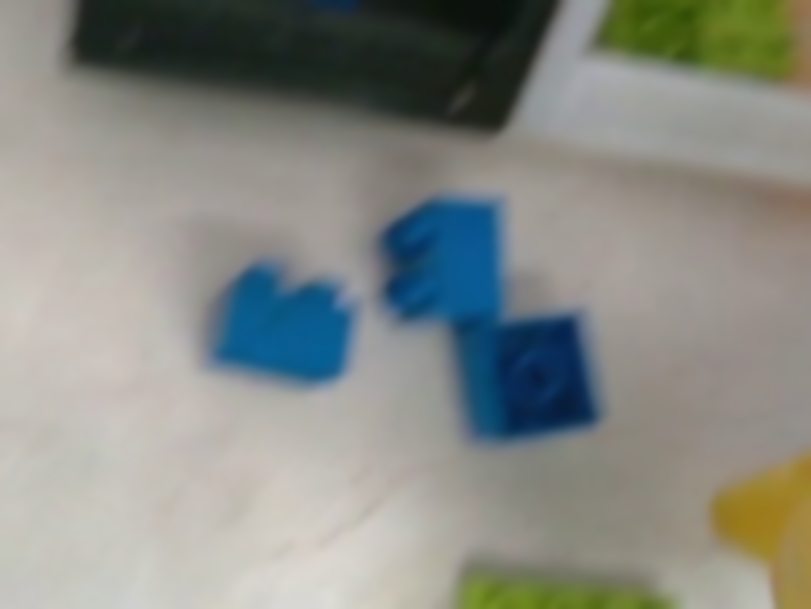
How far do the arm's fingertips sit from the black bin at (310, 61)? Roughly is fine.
17 cm
